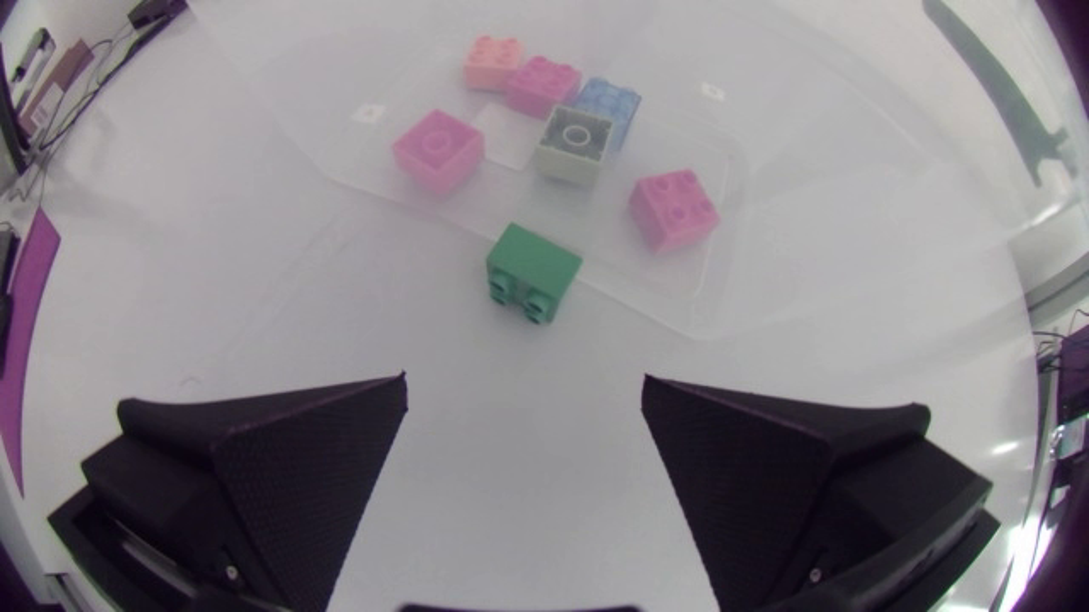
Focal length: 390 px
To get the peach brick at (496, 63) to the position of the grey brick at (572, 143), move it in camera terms 4 cm right, 6 cm down and 2 cm back.
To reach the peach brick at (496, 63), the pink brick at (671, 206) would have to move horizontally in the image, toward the left.
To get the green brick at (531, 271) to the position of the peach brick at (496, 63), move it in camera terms 2 cm left, 12 cm up and 5 cm forward.
